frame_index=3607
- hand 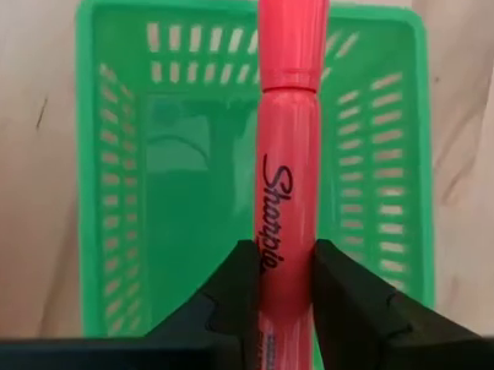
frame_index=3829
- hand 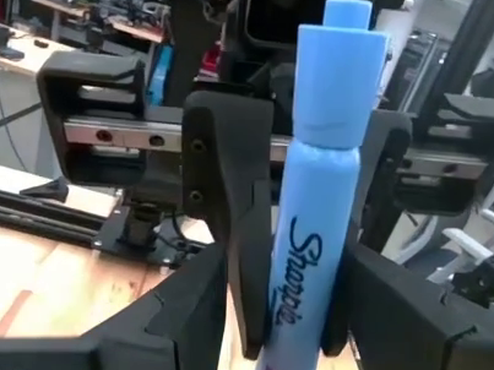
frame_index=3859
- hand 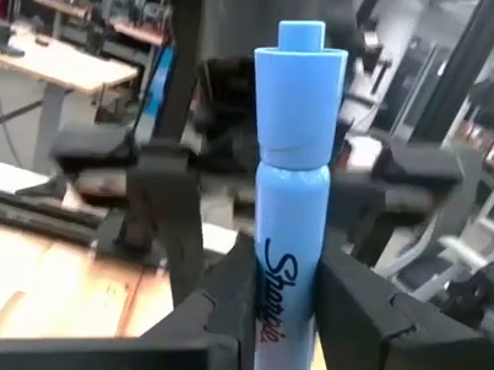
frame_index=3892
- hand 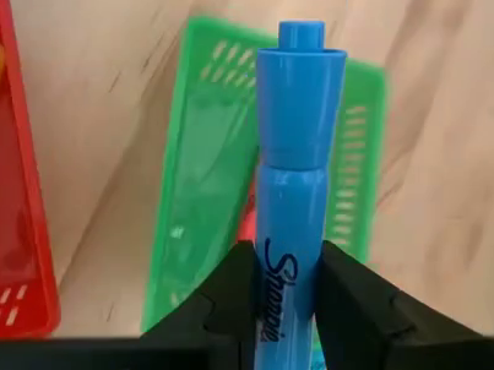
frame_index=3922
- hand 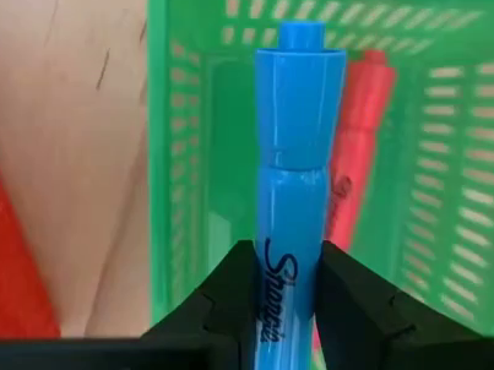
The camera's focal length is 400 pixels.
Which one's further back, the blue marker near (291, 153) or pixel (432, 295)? Pixel (432, 295).
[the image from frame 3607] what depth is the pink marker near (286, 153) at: 3.8 inches.
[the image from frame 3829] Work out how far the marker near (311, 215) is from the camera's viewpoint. 3.4 inches.
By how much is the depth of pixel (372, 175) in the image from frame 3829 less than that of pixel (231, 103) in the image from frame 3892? 4.5 inches.
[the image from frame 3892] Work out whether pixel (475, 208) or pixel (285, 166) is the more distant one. Pixel (475, 208).
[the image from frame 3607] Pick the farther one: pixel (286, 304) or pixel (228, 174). Pixel (228, 174).
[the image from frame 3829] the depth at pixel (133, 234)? 24.5 inches.
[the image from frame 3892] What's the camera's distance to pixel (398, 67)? 11.5 inches.
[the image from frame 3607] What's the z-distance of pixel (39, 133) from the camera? 6.5 inches.
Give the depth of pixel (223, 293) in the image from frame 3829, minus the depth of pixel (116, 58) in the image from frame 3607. -1.7 inches.
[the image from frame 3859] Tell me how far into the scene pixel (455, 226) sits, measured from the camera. 68.7 inches.
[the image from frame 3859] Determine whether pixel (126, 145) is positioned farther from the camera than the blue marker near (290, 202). Yep.
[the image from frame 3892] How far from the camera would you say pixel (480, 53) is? 12.6 inches.
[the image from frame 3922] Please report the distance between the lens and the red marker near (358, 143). 5.8 inches.
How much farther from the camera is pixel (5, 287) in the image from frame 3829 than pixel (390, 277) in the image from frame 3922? 12.8 inches.
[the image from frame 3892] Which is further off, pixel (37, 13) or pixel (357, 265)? Pixel (37, 13).
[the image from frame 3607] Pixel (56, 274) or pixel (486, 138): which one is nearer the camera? Pixel (56, 274).
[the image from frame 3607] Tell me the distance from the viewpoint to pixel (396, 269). 5.8 inches.
